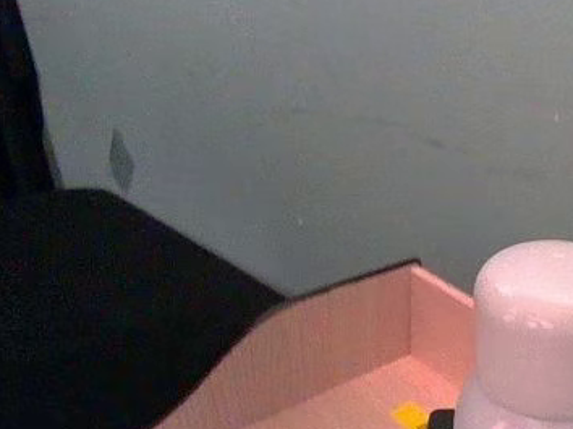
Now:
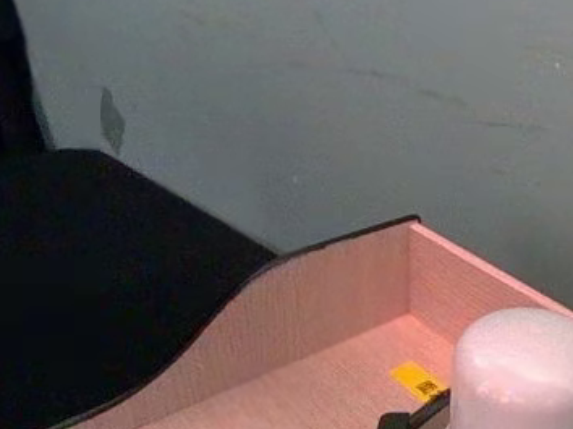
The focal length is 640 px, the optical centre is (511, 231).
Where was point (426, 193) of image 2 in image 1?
[429, 236]
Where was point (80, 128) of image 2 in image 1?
[89, 168]
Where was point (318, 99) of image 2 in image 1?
[324, 145]
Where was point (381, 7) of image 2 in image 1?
[386, 59]
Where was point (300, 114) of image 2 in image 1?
[306, 158]
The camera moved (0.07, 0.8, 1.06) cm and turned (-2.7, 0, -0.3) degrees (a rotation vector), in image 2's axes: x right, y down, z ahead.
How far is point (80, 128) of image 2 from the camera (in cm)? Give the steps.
Same point in image 1: (89, 168)
Lens distortion: small
With the camera's turn undone = (89, 168) rotated by (2.7, 0, 0.3) degrees = (87, 135)
Disparity in x = 87 - 80 = 7 px, too small to triangulate
Depth: about 76.8 cm
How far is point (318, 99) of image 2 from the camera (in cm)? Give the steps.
Same point in image 1: (324, 145)
Lens distortion: small
With the camera's turn undone = (324, 145) rotated by (2.7, 0, 0.3) degrees = (323, 113)
Disparity in y = 113 - 99 = 14 px
Pixels from centre = 113 - 231 = -118 px
Depth = (focal length * move down - pixels from centre * move ahead) / disparity = (640 * 0.8 - (-118) * 1.06) / 14 = (512 - (-125.08)) / 14 = 637.08 / 14 = 45.5 cm
